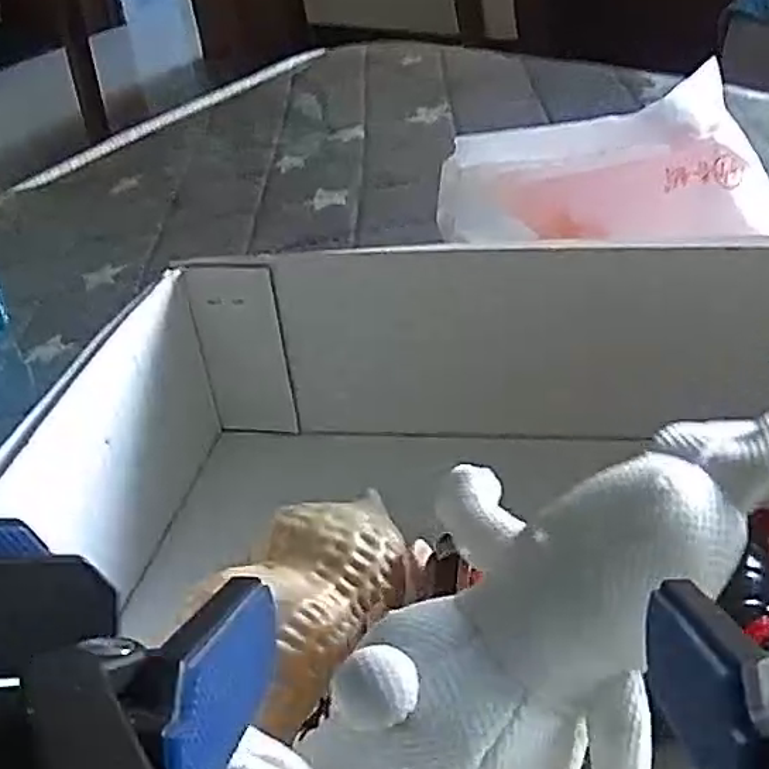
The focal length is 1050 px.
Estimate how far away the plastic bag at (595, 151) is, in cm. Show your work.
Actual span ~ 11.7 cm
Edge pixels: (451, 156), (750, 147)
Apparent span = sqrt((750 - 451)**2 + (156 - 147)**2) = 299 px
Depth = focal length * actual span / apparent span = 1050 * 11.7 / 299 = 41.1 cm
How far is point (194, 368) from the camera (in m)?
0.347
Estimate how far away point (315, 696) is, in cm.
23.5
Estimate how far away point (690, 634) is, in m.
0.114
